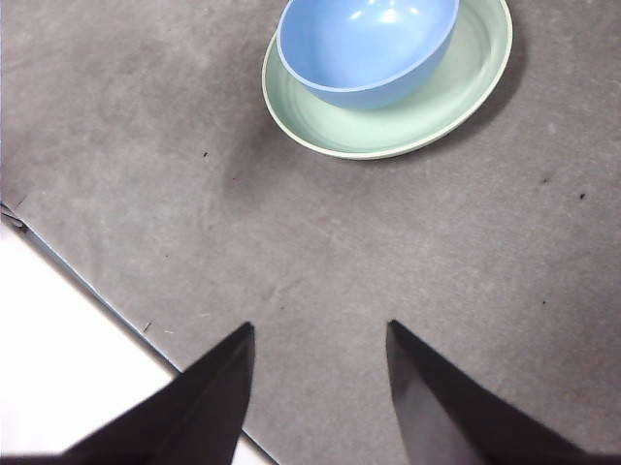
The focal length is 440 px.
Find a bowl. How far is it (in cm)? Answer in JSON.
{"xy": [364, 48], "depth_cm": 37.5}
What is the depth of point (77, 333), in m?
0.367
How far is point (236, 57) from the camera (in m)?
0.433
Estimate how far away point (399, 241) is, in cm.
31.3
